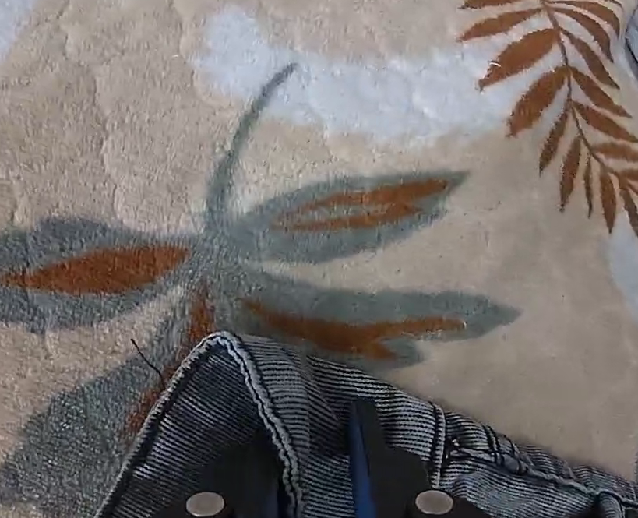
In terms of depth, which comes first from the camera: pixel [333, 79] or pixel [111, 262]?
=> pixel [111, 262]
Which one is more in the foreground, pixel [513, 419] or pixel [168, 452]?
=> pixel [168, 452]
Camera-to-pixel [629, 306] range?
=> 17.3 cm
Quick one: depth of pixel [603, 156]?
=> 18.1 cm
